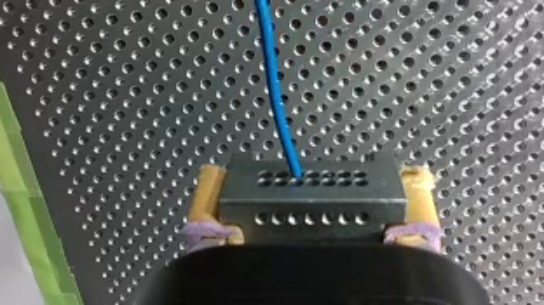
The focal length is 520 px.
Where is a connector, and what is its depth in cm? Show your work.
Position in the image: (311, 206)
Opposite edges: (218, 199), (403, 197)
Size in the image = √((403 - 218)² + (199 - 197)²) = 185 px
Actual size ≈ 3.9 cm
Depth = focal length · actual size / size in the image = 520 · 3.9 / 185 = 11.0 cm
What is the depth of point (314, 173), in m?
0.118
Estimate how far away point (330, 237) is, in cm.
11.3
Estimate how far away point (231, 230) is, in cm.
11.2
